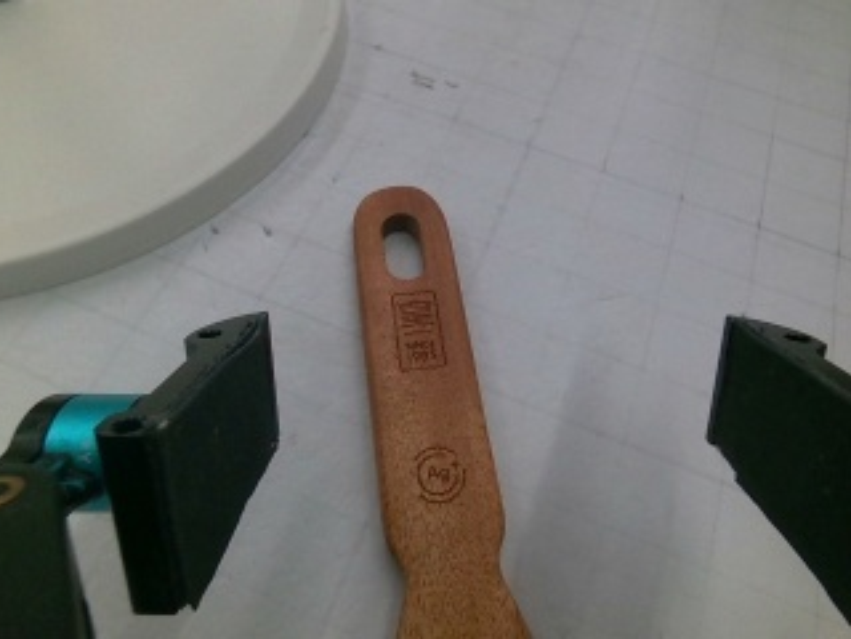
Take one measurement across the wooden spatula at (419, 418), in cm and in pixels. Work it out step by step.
Real size ≈ 2.5 cm
Opposite edges: (372, 428), (482, 407)
Size in pixels = √((482 - 372)² + (428 - 407)²) = 112 px
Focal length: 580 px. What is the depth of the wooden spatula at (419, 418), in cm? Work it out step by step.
Distance = focal length · real size / size in pixels = 580 · 2.5 / 112 = 12.9 cm
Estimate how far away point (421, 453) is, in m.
0.124
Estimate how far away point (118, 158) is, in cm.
14.9
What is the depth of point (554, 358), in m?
0.146
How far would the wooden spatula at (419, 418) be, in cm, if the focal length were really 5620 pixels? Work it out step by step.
Distance = focal length · real size / size in pixels = 5620 · 2.5 / 112 = 125.4 cm
